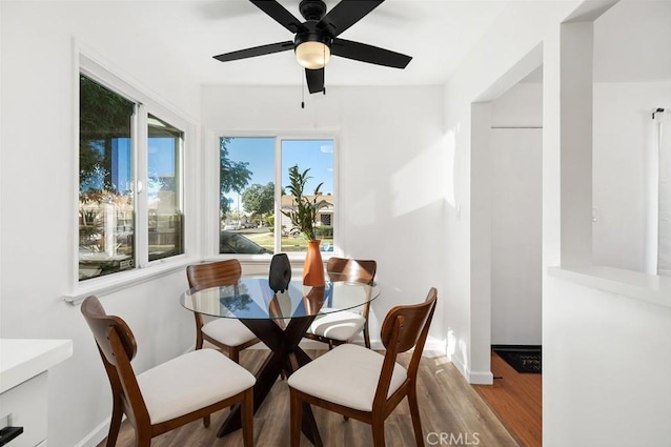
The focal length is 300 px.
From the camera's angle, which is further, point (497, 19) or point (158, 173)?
point (158, 173)

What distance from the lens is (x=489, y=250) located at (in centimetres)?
242

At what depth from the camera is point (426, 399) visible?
219 centimetres

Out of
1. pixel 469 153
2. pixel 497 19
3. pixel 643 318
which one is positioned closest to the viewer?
pixel 643 318

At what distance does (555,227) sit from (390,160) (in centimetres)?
181

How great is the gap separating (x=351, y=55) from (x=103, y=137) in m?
1.66

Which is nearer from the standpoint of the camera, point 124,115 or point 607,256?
point 124,115

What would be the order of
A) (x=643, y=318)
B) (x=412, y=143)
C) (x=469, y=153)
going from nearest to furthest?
1. (x=643, y=318)
2. (x=469, y=153)
3. (x=412, y=143)

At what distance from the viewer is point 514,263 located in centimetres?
299

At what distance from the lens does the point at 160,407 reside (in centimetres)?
129

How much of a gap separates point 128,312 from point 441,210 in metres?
2.76

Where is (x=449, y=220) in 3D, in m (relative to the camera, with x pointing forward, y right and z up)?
(2.88, 1.09, 0.03)

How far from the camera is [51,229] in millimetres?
1485

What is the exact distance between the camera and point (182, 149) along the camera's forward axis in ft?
9.67

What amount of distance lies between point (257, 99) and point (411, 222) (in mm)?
2006

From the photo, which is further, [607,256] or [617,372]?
[607,256]

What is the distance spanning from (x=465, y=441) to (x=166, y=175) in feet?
9.77

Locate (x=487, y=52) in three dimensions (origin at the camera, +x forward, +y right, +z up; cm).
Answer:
(216, 109, 123)

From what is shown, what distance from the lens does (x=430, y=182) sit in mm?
3049

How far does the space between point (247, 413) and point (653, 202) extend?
12.1ft

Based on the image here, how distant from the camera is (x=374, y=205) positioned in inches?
120

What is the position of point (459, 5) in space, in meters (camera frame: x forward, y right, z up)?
(1.92, 0.78, 1.38)

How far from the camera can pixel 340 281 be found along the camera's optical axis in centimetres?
242
